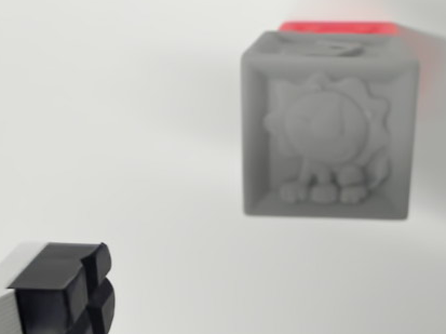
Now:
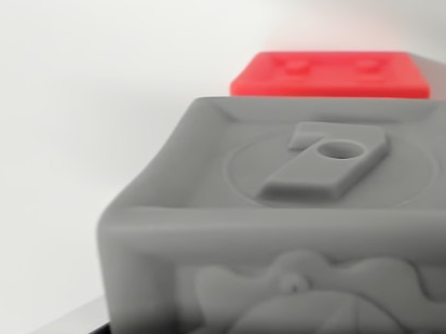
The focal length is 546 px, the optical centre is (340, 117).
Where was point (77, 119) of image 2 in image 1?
[151, 70]
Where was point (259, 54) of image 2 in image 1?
[285, 23]
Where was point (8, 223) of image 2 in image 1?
[96, 149]
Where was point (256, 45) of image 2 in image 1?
[283, 17]
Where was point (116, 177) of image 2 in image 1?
[178, 115]
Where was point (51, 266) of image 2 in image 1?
[127, 182]
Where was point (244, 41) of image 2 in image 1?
[274, 13]
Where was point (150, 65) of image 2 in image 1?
[206, 30]
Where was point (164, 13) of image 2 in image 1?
out of view
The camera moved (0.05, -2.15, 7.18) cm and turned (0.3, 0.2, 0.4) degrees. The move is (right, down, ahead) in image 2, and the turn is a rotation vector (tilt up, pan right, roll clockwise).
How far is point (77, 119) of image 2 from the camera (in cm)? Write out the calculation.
Same point in image 1: (151, 70)
Lens distortion: small
Corrected for the turn = (151, 70) rotated by (-0.3, -0.2, -0.4) degrees = (149, 74)
Parallax in x = 149 - 77 = 72 px
Pixels from centre = 149 - 340 = -191 px
Depth = (focal length · move right - pixels from centre · move ahead) / parallax = (546 · 0.05 - (-191) · 7.18) / 72 = (27.3 - (-1371.38)) / 72 = 1398.68 / 72 = 19.4 cm
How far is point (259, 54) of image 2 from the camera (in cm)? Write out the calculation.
Same point in image 1: (285, 23)
Lens distortion: small
Corrected for the turn = (285, 23) rotated by (-0.3, -0.2, -0.4) degrees = (282, 26)
Parallax in y = 26 - 54 = -28 px
Pixels from centre = 26 - 117 = -91 px
Depth = (focal length · move down - pixels from centre · move ahead) / parallax = (546 · (-2.15) - (-91) · 7.18) / (-28) = (-1173.9 - (-653.38)) / (-28) = -520.52 / (-28) = 18.6 cm
